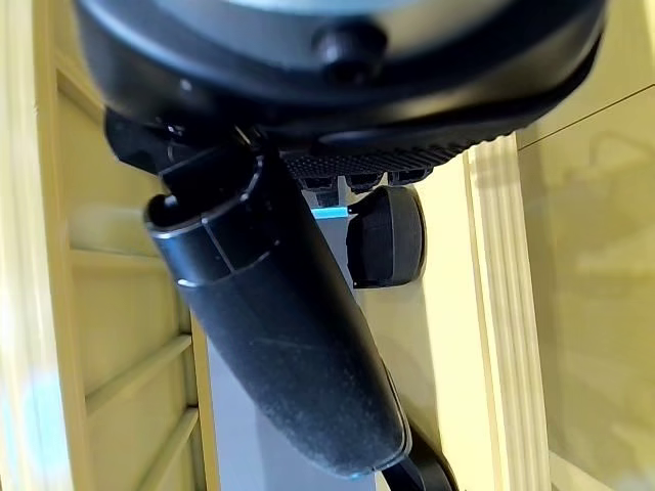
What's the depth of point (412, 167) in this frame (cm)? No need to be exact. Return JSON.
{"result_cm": 9}
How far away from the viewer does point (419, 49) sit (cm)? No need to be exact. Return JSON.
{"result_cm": 5}
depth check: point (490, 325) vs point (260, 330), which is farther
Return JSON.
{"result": "point (490, 325)"}
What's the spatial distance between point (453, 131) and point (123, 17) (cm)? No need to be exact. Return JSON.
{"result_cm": 6}
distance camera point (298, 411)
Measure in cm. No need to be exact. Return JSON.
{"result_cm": 7}
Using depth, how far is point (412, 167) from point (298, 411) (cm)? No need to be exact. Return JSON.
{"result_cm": 7}
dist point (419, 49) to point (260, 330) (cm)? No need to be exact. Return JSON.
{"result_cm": 6}
